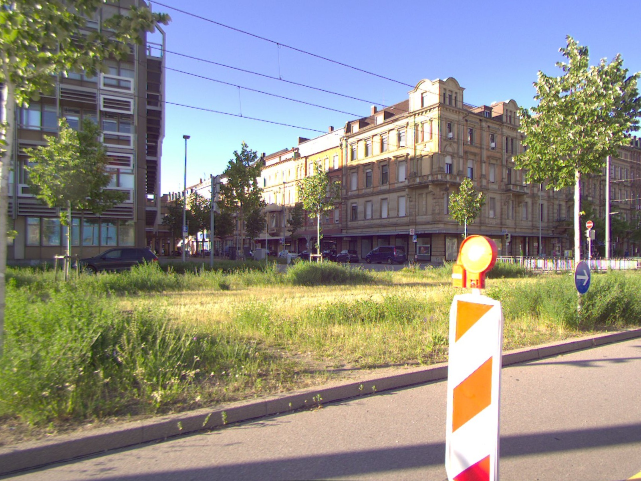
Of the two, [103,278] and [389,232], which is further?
[389,232]

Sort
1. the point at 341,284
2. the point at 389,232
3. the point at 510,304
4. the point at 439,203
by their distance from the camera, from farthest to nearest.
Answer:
1. the point at 389,232
2. the point at 439,203
3. the point at 341,284
4. the point at 510,304

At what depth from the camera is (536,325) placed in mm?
6670

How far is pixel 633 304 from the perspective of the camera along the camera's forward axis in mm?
7375

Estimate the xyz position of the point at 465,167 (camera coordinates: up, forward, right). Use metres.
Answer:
(7.90, 44.70, 16.41)

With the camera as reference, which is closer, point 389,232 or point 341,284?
point 341,284

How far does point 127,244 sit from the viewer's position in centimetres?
3119

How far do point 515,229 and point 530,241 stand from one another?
22.9ft

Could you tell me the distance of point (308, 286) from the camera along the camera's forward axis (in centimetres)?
1289

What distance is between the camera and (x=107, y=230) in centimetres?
3557

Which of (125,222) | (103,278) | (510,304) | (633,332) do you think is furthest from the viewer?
(125,222)

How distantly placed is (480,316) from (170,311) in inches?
244

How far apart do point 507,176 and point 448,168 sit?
37.0 ft

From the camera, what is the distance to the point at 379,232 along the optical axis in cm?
4846

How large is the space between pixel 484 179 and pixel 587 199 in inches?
953

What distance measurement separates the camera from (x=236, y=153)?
91.2 feet

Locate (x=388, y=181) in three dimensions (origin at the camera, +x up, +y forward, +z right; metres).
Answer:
(6.82, 47.66, 8.23)

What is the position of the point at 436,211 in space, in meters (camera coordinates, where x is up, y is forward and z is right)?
(2.94, 41.86, 12.38)

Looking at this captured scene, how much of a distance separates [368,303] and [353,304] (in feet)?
1.11

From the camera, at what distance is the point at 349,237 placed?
5344cm

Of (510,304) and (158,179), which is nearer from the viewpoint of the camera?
(510,304)

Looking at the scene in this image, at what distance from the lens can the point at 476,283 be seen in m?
2.12

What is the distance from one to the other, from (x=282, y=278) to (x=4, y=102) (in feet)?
40.7
